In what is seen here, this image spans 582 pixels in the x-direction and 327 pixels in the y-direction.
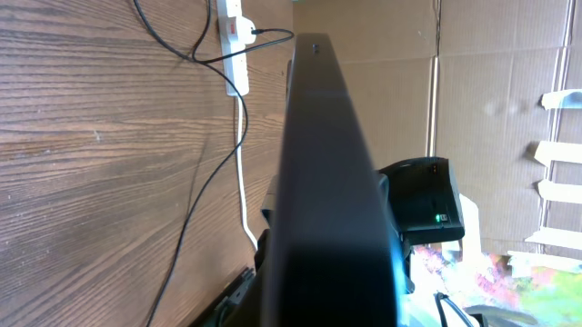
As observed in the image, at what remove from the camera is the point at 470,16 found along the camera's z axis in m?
0.833

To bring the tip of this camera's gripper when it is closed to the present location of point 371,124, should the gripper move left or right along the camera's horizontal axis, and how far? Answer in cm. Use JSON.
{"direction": "right", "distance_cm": 26.4}

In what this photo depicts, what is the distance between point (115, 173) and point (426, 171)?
36.7 cm

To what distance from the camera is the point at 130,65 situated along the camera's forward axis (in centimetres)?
39.7

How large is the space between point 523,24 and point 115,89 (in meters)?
0.996

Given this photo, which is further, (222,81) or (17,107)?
(222,81)

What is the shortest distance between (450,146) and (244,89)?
26.03 inches

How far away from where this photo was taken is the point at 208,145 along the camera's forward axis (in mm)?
568

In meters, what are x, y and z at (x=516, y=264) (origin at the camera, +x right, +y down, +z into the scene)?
(0.700, 0.315, 0.912)

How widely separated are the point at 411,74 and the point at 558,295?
2.645 ft

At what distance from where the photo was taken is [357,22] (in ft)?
3.061

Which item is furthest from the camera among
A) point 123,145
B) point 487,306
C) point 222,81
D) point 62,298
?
point 487,306

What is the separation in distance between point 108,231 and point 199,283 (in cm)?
23.6

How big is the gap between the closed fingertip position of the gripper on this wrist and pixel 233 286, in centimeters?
63.0

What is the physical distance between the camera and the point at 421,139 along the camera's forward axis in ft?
3.066

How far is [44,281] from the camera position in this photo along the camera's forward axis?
1.005 ft

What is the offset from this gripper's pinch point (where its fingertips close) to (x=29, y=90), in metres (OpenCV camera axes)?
(-0.258, -0.106, 0.194)

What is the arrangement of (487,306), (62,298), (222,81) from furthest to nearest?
(487,306) > (222,81) > (62,298)

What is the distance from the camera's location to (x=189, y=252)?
522 millimetres

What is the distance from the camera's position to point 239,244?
69.0 centimetres

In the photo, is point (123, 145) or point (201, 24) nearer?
point (123, 145)

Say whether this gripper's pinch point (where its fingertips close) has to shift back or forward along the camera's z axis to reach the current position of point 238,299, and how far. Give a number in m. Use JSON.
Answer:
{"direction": "back", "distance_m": 0.032}

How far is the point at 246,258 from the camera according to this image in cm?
72.6

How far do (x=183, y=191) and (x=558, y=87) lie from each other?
987 mm

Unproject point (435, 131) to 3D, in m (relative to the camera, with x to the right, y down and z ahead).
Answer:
(0.446, -0.102, 0.917)

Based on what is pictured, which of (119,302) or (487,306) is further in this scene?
(487,306)

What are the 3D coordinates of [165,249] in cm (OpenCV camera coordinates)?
(-20.1, 13.6, 46.8)
